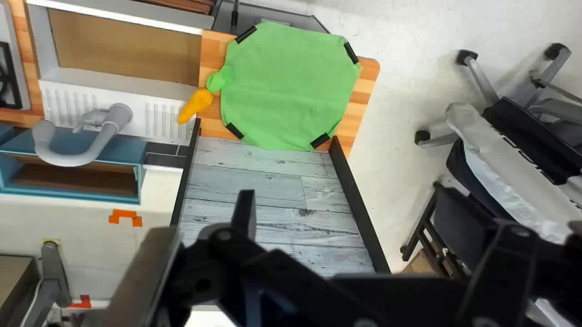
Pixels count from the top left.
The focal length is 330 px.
(1) What's the range from the camera to the bright green tuft?
Solution: 73.8 centimetres
(2) Please tell me the depth of the green cloth towel as seen from the camera.
Solution: 76.0 centimetres
(3) Can you estimate how far the green cloth towel near x=291, y=86 is from the bright green tuft near x=218, y=81?
Solution: 16.3 centimetres
(4) In this image, is the green cloth towel narrower than 10 centimetres? Yes or no?
Solution: no
